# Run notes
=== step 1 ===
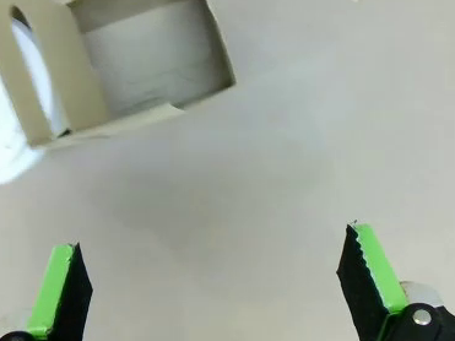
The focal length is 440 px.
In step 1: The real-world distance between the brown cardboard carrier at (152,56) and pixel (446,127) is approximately 11 inches.
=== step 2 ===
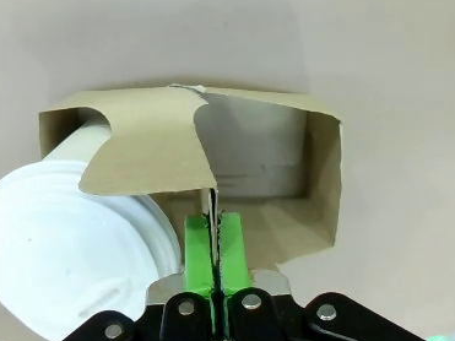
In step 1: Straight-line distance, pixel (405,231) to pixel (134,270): 10 inches.
